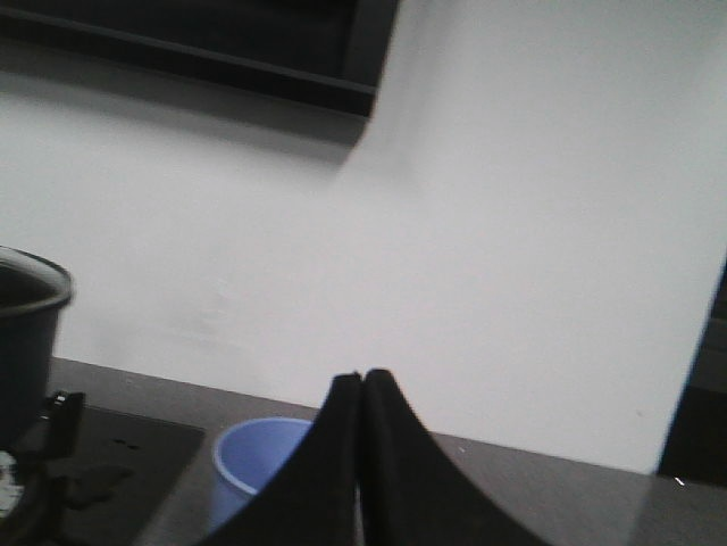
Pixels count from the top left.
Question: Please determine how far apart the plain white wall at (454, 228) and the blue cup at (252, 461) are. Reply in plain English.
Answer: It comes to 345 mm.

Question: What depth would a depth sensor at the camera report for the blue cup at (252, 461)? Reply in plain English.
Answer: It's about 317 mm away.

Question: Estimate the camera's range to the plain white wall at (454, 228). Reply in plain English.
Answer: Approximately 586 mm.

